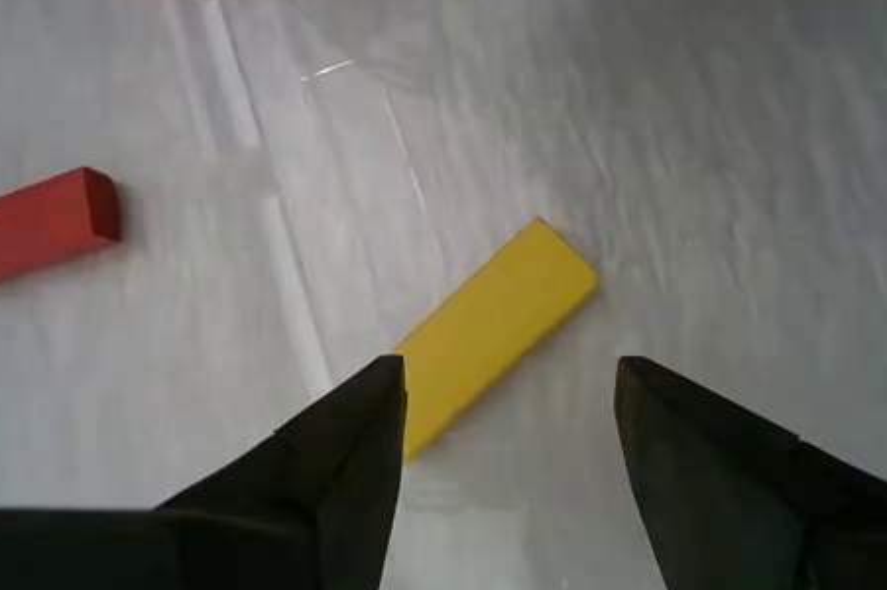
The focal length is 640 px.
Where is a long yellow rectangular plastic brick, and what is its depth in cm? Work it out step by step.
Pixel: (490, 333)
Edges: (443, 303), (506, 370)
Span in pixels = √((506 - 443)² + (370 - 303)²) = 92 px
Real span ≈ 2.5 cm
Distance = focal length · real span / span in pixels = 640 · 2.5 / 92 = 17.4 cm
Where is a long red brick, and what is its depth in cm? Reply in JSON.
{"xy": [8, 231], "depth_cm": 21.1}
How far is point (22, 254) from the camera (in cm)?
20.9
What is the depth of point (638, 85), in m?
0.193
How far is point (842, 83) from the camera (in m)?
0.182
